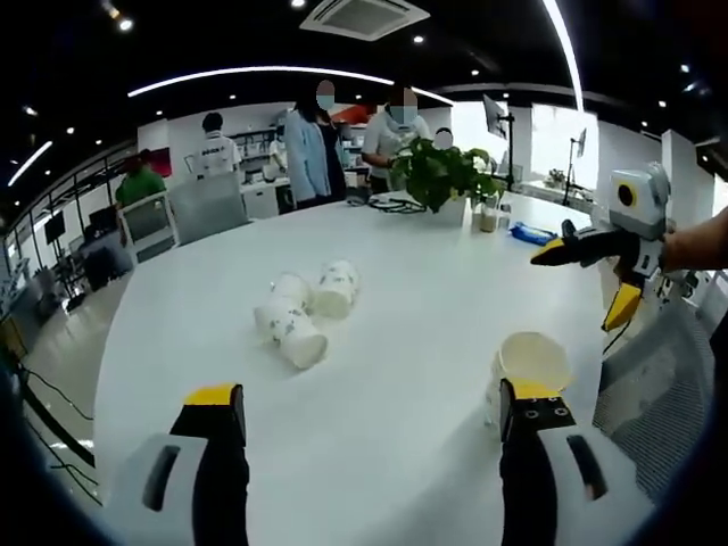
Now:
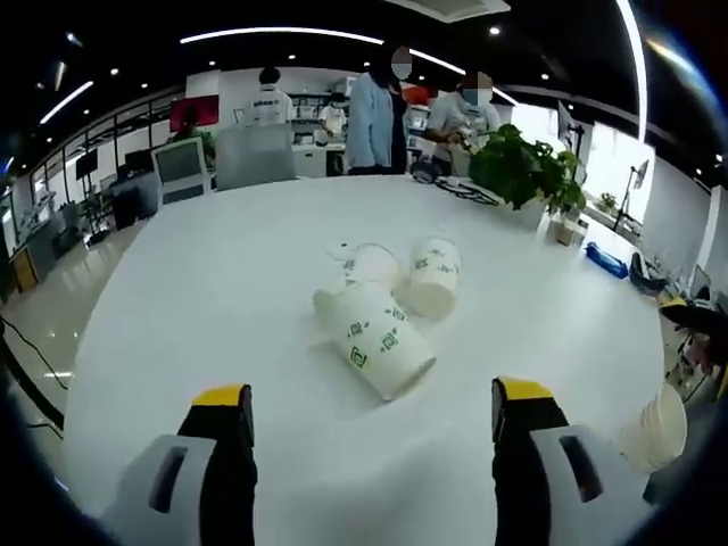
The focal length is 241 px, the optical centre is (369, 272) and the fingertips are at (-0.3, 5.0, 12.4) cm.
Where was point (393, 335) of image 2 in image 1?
[292, 324]
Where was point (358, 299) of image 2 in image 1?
[271, 308]
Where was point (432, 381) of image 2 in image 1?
[333, 357]
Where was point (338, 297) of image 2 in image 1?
[262, 309]
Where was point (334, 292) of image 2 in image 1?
[261, 307]
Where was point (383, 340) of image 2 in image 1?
[286, 328]
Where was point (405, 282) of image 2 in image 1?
[312, 294]
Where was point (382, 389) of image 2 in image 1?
[297, 362]
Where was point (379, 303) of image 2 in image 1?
[285, 308]
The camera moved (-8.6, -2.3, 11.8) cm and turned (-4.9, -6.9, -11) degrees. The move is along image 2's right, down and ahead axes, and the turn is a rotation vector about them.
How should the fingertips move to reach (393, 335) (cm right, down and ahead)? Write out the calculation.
Same point in image 1: (292, 324)
Lens distortion: too large to triangulate
Depth by eye: about 17.2 cm
Right of the camera = (x - centre x) * depth / focal length = (393 - 369) * 17.2 / 241 = 1.7 cm
Down from the camera = (y - centre y) * depth / focal length = (335 - 272) * 17.2 / 241 = 4.5 cm
Offset = (right, down, depth) - fingertips = (1.7, 4.5, 17.2) - (-0.3, 5.0, 12.4) = (2.0, -0.5, 4.8) cm
Between the fingers? no
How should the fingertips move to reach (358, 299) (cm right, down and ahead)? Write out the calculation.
Same point in image 1: (271, 308)
Lens distortion: too large to triangulate
Depth by eye: about 19.4 cm
Right of the camera = (x - centre x) * depth / focal length = (358 - 369) * 19.4 / 241 = -0.9 cm
Down from the camera = (y - centre y) * depth / focal length = (299 - 272) * 19.4 / 241 = 2.2 cm
Offset = (right, down, depth) - fingertips = (-0.9, 2.2, 19.4) - (-0.3, 5.0, 12.4) = (-0.6, -2.8, 7.0) cm
Between the fingers? no
